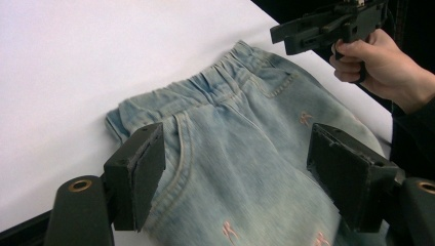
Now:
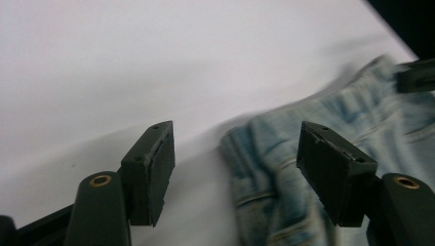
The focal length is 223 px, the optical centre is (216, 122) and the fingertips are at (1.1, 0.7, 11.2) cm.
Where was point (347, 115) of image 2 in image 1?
[210, 87]
